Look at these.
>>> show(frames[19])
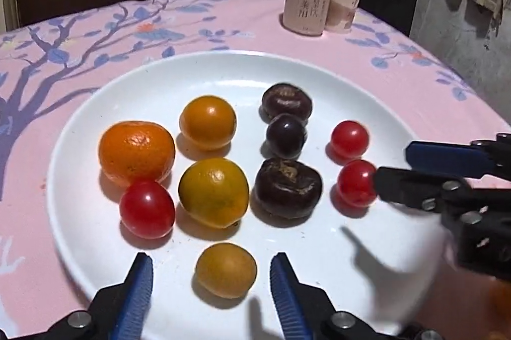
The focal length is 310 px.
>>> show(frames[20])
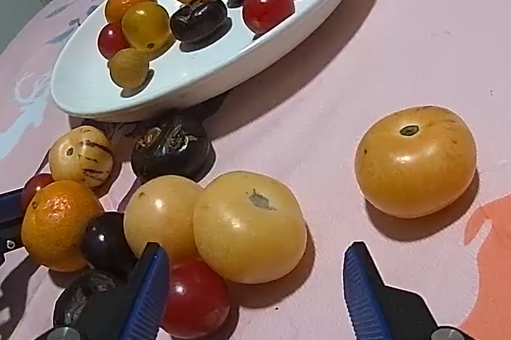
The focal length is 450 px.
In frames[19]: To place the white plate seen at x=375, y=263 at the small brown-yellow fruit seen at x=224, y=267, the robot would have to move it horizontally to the left in the image.
